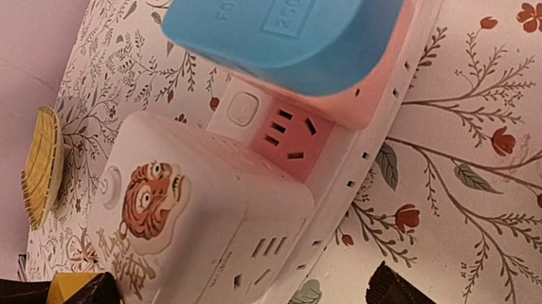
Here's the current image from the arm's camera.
If you walked around to the far side and faced the camera, would the tiger sticker at (x=149, y=201) be on your right or left relative to the strip at (x=342, y=162)?
right
If a vertical line is drawn on the image halfway between the tiger sticker at (x=149, y=201) and the strip at (x=342, y=162), is the strip at (x=342, y=162) to its right or left?
right
